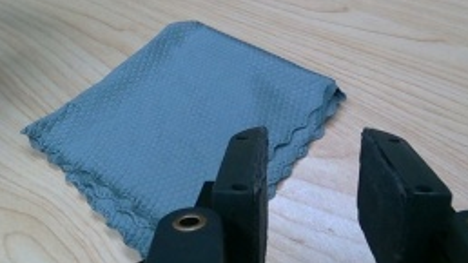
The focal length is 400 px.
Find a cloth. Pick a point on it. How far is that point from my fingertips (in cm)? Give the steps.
Where the fingertips would meet: at (313, 171), depth ≈ 11.2 cm
Cloth: at (135, 140), depth ≈ 20.6 cm
Ahead = object depth - fingertip depth = 20.6 - 11.2 = 9.4 cm
Right of the fingertips ≈ -8.6 cm
Down from the fingertips ≈ -1.1 cm
Distance = √(ahead² + right² + down²) = √(9.4² + (-8.6)² + (-1.1)²) = 12.8 cm
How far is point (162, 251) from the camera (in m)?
0.065
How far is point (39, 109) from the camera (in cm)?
22.9
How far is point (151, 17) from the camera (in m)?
0.276
